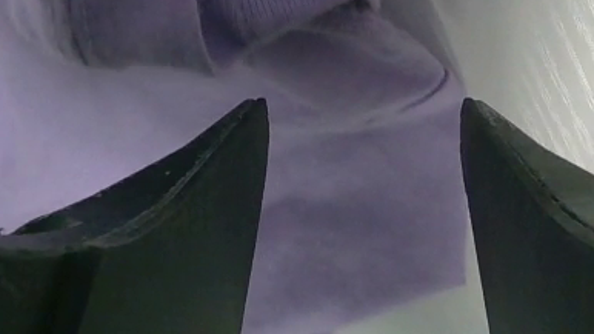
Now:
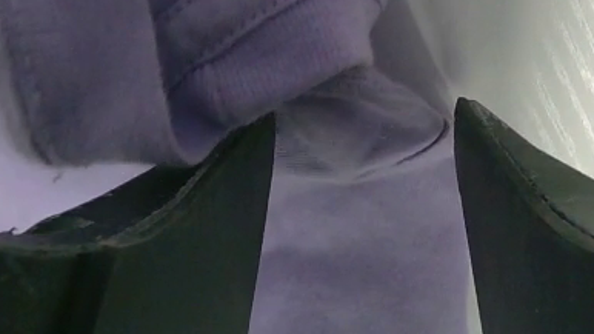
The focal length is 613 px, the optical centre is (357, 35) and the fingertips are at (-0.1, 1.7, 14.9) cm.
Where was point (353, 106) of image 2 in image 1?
[358, 48]
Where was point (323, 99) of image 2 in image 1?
[332, 38]
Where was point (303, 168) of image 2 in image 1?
[312, 117]
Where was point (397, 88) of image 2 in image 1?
[401, 35]
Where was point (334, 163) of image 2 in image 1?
[339, 112]
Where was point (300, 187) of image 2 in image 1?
[306, 137]
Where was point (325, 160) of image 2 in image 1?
[330, 110]
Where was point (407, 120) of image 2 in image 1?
[409, 67]
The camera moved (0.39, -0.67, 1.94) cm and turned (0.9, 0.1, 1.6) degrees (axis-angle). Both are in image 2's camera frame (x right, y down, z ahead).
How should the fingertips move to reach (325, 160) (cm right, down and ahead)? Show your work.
Same point in image 1: (330, 110)
Lens distortion: small
With the camera's turn undone = (330, 110) rotated by (-0.9, -0.1, -1.6) degrees = (331, 121)
Parallax in y = 121 − 160 = -39 px
Pixels from centre = 121 − 35 = 86 px
Depth = (focal length × move down − pixels from centre × move ahead) ÷ parallax = (613 × (-0.67) − 86 × 1.94) ÷ (-39) = (-410.71 − 166.84) ÷ (-39) = -577.55 ÷ (-39) = 14.8 cm
Right of the camera = (x − centre x) × depth ÷ focal length = (325 − 357) × 14.8 ÷ 613 = -0.8 cm
Down from the camera = (y − centre y) × depth ÷ focal length = (160 − 35) × 14.8 ÷ 613 = 3.0 cm
Offset = (right, down, depth) − fingertips = (-0.8, 3.0, 14.8) − (-0.1, 1.7, 14.9) = (-0.7, 1.3, -0.1) cm
Between the fingers? yes
